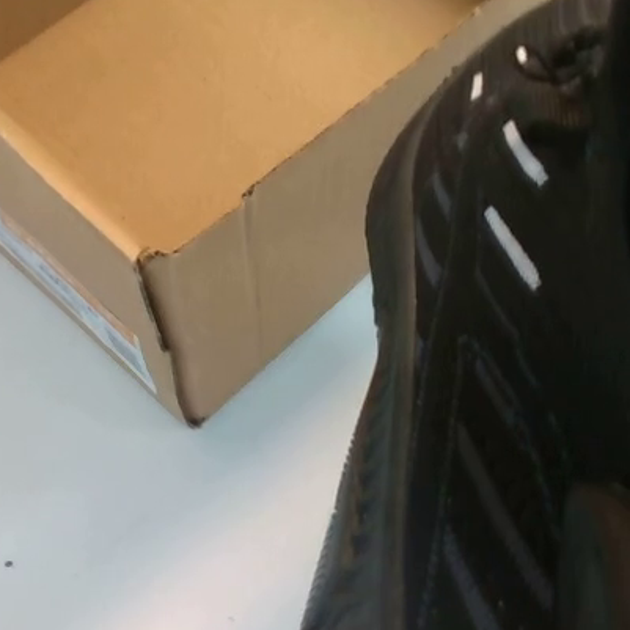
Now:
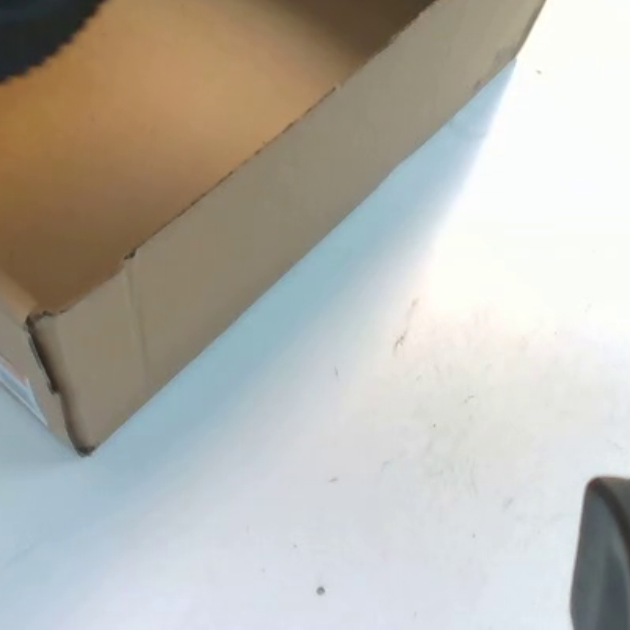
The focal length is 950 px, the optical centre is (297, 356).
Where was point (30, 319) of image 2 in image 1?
[141, 259]
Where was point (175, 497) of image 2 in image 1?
[289, 475]
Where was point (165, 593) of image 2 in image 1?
[278, 577]
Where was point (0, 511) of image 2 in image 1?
[106, 484]
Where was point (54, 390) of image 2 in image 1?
[164, 347]
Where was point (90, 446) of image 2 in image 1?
[200, 418]
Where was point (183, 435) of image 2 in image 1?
[298, 410]
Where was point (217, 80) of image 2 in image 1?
[338, 40]
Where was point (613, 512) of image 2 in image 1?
on the gripper
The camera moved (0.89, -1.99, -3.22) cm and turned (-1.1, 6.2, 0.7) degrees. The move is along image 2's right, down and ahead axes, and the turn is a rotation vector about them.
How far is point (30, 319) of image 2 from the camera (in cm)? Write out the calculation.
In image 1: (141, 259)
Lens distortion: small
Corrected for the turn = (141, 259) rotated by (1.1, -6.2, -0.7) degrees = (31, 241)
Shift in y = 241 - 319 = -78 px
Pixels from centre = 241 - 356 = -115 px
Depth = (focal length · move down - pixels from centre · move ahead) / shift = (950 · (-1.99) - (-115) · (-3.22)) / (-78) = (-1890.5 - 370.3) / (-78) = -2260.8 / (-78) = 29.0 cm
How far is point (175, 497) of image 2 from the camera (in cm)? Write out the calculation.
In image 1: (289, 475)
Lens distortion: small
Corrected for the turn = (289, 475) rotated by (1.1, -6.2, -0.7) degrees = (187, 458)
Shift in y = 458 - 497 = -39 px
Pixels from centre = 458 - 356 = 102 px
Depth = (focal length · move down - pixels from centre · move ahead) / shift = (950 · (-1.99) - 102 · (-3.22)) / (-39) = (-1890.5 - (-328.44)) / (-39) = -1562.06 / (-39) = 40.1 cm
